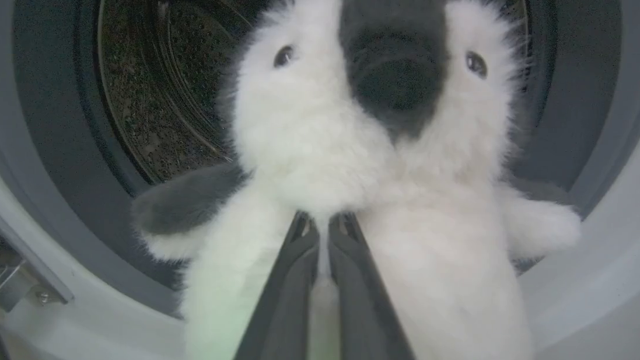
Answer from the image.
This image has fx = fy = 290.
Relative to the camera, the grey door seal near (590, 95) sits at a depth of 147 millimetres.
Looking at pixel (95, 73) and pixel (587, 342), the one further back is pixel (587, 342).
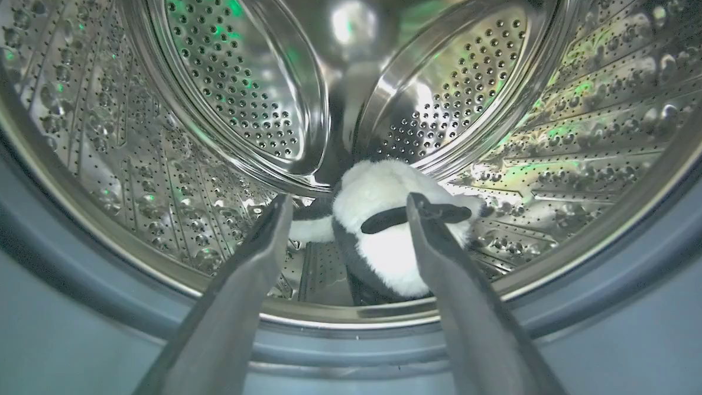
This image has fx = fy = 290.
Relative to the camera, the grey door seal near (660, 286) sits at a depth of 141 millimetres.
Looking at pixel (379, 343) and pixel (565, 310), the one further back is pixel (379, 343).
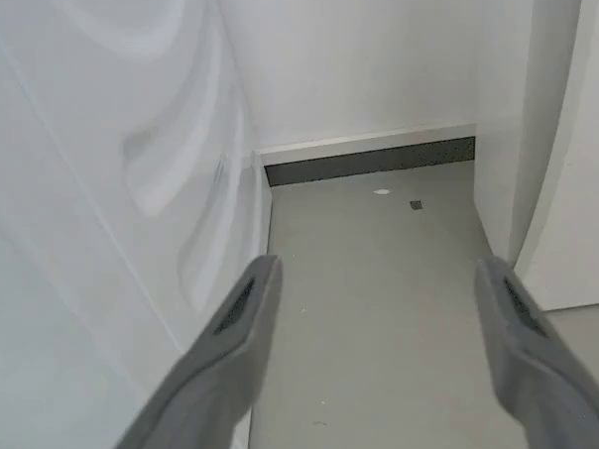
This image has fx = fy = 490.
Relative to the camera, pixel (254, 227) sits at a depth of 659 millimetres.
Looking at pixel (571, 371) and pixel (230, 239), the one further back is pixel (230, 239).
